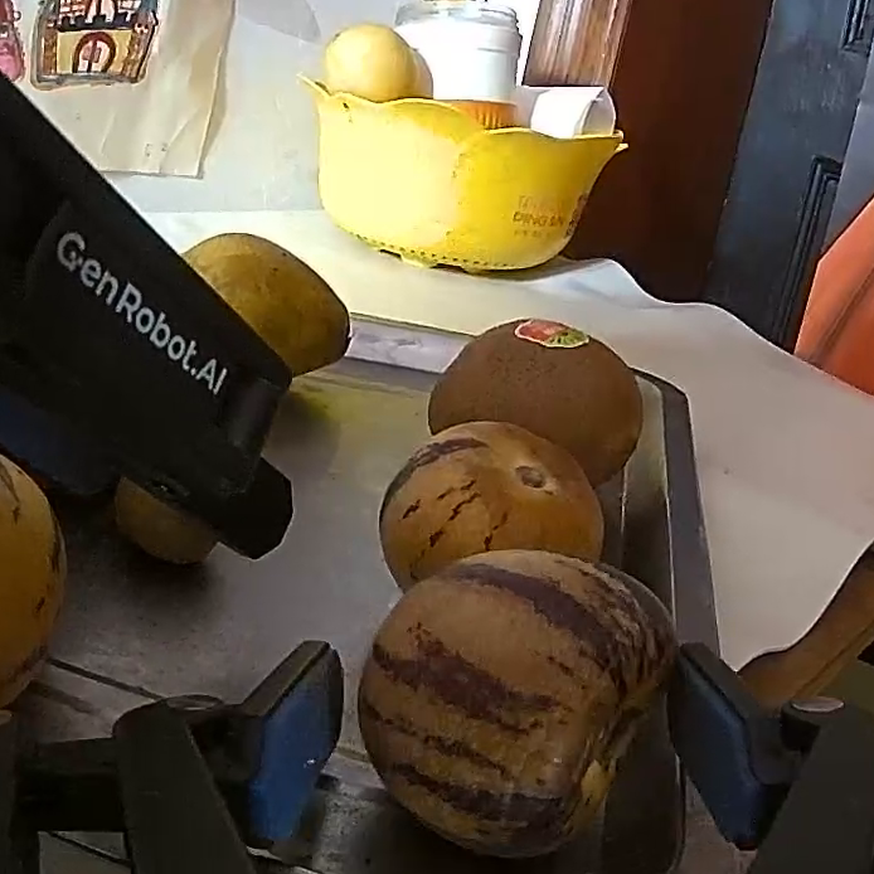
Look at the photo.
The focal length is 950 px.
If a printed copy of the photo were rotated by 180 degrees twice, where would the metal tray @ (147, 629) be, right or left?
left
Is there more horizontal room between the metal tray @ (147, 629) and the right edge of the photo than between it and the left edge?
yes
